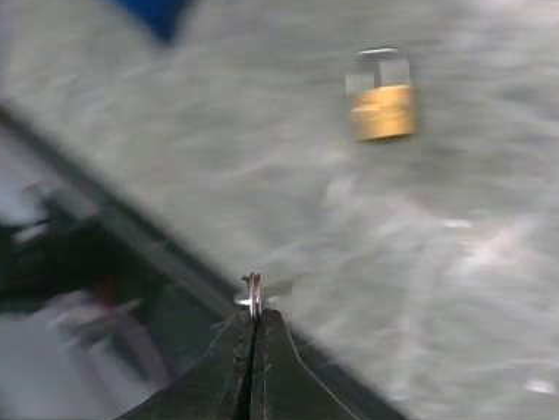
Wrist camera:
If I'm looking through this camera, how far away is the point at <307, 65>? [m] Around 0.415 m.
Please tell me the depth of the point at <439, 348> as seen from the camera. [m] Estimated at 0.367 m.
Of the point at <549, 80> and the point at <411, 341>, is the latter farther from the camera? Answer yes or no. Yes.
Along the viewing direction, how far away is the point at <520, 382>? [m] It's 0.335 m away.
